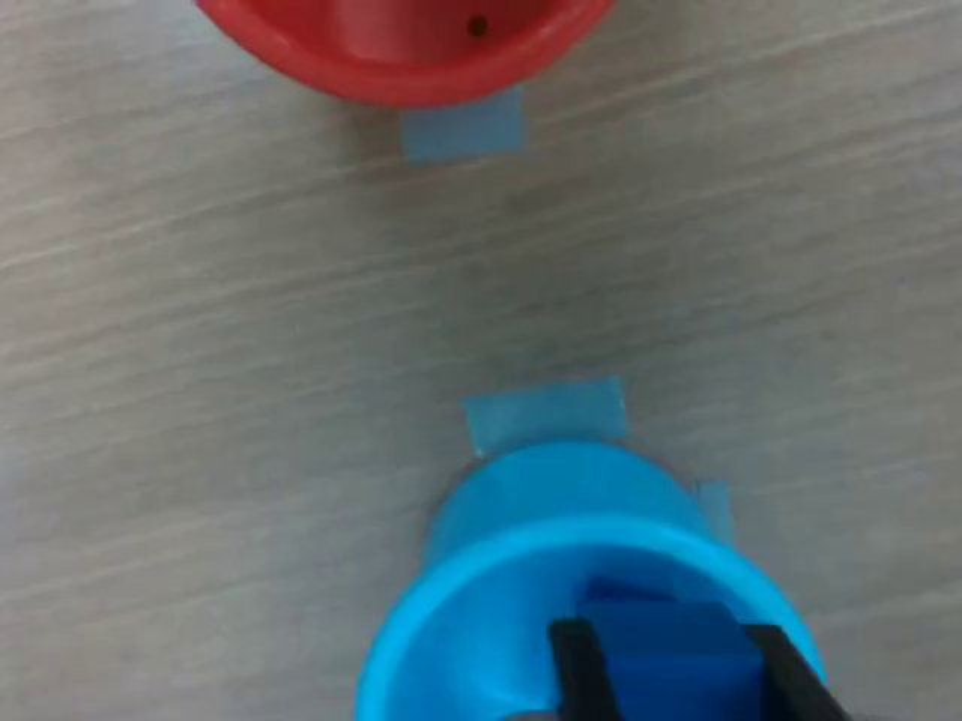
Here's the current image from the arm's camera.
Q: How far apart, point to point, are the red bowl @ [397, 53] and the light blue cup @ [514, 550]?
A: 0.126 m
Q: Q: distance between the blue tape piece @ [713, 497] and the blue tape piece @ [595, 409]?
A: 0.042 m
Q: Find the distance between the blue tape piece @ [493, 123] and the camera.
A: 0.238 m
